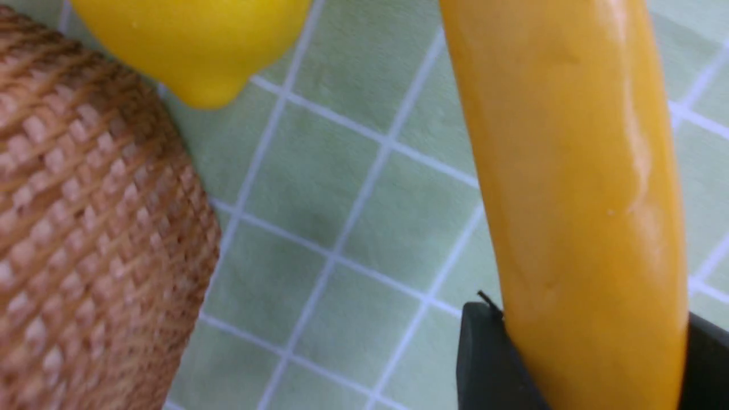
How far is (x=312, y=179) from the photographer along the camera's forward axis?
18.6 cm

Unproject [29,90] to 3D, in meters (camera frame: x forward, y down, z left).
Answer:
(0.129, -0.030, 0.084)

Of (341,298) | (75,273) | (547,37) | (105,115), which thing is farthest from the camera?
(341,298)

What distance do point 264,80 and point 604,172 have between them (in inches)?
4.94

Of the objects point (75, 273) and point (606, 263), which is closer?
point (606, 263)

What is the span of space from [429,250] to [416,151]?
0.04m

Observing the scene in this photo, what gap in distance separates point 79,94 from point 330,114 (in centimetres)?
7.5

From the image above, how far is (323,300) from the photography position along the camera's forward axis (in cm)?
20.1

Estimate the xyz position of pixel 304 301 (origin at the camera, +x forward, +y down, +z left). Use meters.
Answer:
(0.202, 0.035, 0.025)

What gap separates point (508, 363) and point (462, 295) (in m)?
0.10

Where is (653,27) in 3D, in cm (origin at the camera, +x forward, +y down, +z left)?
(15.7, -5.6, -8.7)

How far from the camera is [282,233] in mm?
194

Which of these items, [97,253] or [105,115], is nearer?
[97,253]

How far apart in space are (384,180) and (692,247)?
108mm

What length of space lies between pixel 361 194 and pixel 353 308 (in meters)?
0.05

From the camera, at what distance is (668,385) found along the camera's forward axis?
3.59 inches

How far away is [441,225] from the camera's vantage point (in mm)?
186

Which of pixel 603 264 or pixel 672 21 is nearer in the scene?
pixel 603 264

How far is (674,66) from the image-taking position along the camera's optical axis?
0.526 ft

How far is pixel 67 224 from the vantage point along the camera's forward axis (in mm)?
115

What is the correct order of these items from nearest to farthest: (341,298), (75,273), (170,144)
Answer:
(75,273), (170,144), (341,298)

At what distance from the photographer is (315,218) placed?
0.19 meters

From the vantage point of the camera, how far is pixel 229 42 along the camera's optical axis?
0.12m
